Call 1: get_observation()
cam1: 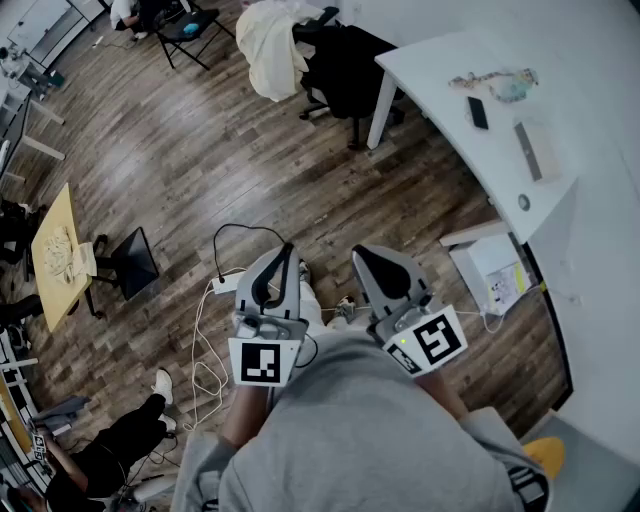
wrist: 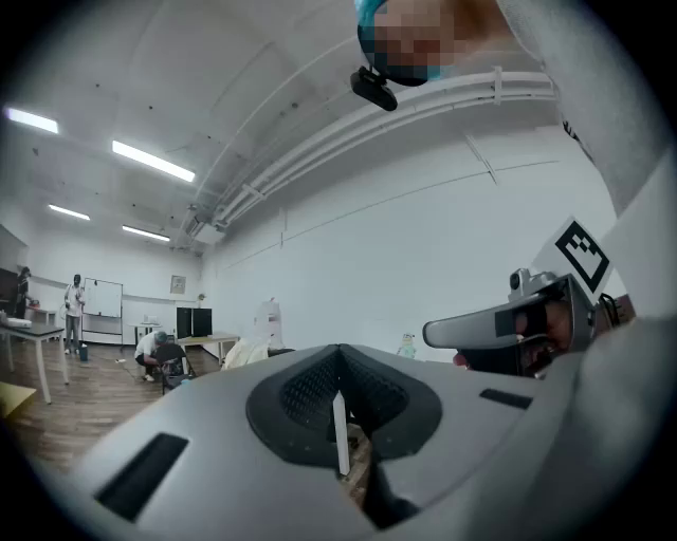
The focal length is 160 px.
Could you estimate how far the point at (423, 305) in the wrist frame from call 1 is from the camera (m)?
About 1.16 meters.
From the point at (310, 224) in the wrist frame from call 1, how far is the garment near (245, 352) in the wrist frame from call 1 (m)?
They're about 1.63 meters apart.
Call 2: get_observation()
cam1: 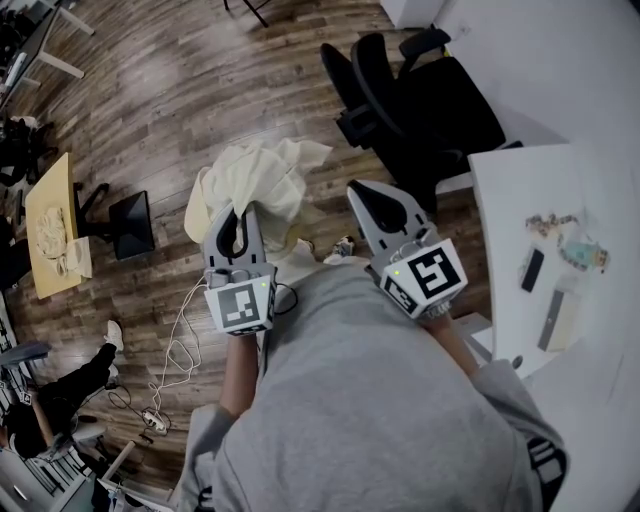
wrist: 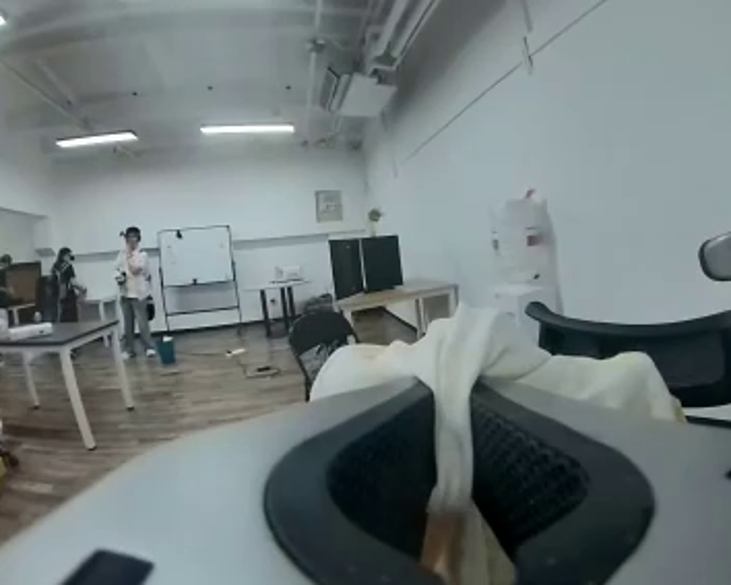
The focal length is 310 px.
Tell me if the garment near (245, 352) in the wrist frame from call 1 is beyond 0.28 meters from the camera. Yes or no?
yes
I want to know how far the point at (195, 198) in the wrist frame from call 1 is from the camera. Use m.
The point at (195, 198) in the wrist frame from call 1 sits about 1.98 meters away.
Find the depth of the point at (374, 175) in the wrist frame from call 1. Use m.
It's about 1.60 meters away.
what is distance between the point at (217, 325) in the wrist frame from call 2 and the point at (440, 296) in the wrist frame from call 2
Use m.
3.89 meters or so.
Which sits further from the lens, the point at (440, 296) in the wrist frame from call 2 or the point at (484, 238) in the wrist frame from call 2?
Probably the point at (440, 296) in the wrist frame from call 2.
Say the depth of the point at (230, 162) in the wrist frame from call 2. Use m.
Approximately 4.78 meters.
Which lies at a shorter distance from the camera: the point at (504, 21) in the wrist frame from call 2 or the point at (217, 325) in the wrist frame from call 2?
It looks like the point at (504, 21) in the wrist frame from call 2 is nearer.
